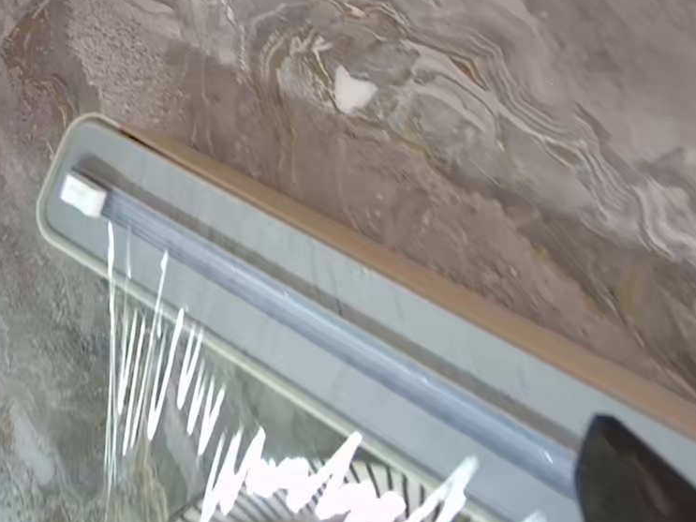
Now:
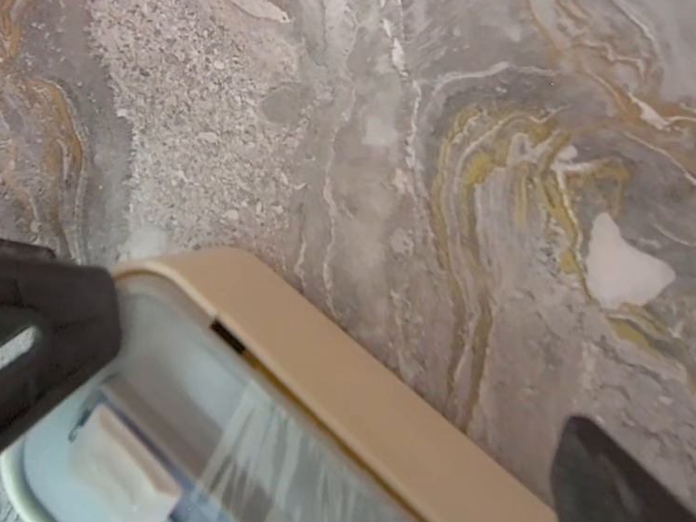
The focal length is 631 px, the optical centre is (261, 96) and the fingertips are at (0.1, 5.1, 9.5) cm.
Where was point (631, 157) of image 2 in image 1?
[349, 35]
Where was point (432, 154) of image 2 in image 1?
[253, 60]
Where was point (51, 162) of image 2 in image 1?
[55, 120]
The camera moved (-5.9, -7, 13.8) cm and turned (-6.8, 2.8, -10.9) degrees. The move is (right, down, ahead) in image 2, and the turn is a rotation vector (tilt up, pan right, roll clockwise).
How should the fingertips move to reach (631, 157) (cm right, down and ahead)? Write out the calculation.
Same point in image 1: (349, 35)
Lens distortion: small
Without the rotation = (349, 35) rotated by (6.8, -2.8, 10.9) degrees = (336, -26)
Disparity in x = 336 − 631 = -295 px
Pixels from centre = 336 − 261 = 75 px
Depth = (focal length × move right − pixels from centre × move ahead) ÷ disparity = (631 × (-5.9) − 75 × 13.8) ÷ (-295) = (-3722.9 − 1035) ÷ (-295) = -4757.9 ÷ (-295) = 16.1 cm
Right of the camera = (x − centre x) × depth ÷ focal length = (631 − 261) × 16.1 ÷ 631 = 9.4 cm
Down from the camera = (y − centre y) × depth ÷ focal length = (157 − 96) × 16.1 ÷ 631 = 1.6 cm
Offset = (right, down, depth) − fingertips = (9.4, 1.6, 16.1) − (0.1, 5.1, 9.5) = (9.3, -3.5, 6.6) cm
Between the fingers? no
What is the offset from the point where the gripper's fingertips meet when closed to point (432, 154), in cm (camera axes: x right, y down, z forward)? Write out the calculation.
Same point in image 1: (253, 60)
Lens distortion: small
Without the rotation = (253, 60) rotated by (6.8, -2.8, 10.9) degrees = (236, -20)
Disparity in x = 236 − 432 = -196 px
Pixels from centre = 236 − 261 = -25 px
Depth = (focal length × move right − pixels from centre × move ahead) ÷ disparity = (631 × (-5.9) − (-25) × 13.8) ÷ (-196) = (-3722.9 − (-345)) ÷ (-196) = -3377.9 ÷ (-196) = 17.2 cm
Right of the camera = (x − centre x) × depth ÷ focal length = (432 − 261) × 17.2 ÷ 631 = 4.7 cm
Down from the camera = (y − centre y) × depth ÷ focal length = (154 − 96) × 17.2 ÷ 631 = 1.6 cm
Offset = (right, down, depth) − fingertips = (4.7, 1.6, 17.2) − (0.1, 5.1, 9.5) = (4.6, -3.5, 7.7) cm
Between the fingers? no
